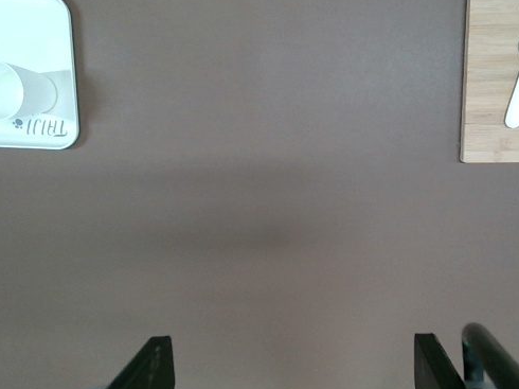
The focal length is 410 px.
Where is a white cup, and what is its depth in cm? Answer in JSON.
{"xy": [13, 91], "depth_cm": 54.8}
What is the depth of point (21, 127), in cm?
60.6
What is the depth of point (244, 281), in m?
0.646
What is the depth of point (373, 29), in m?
0.568
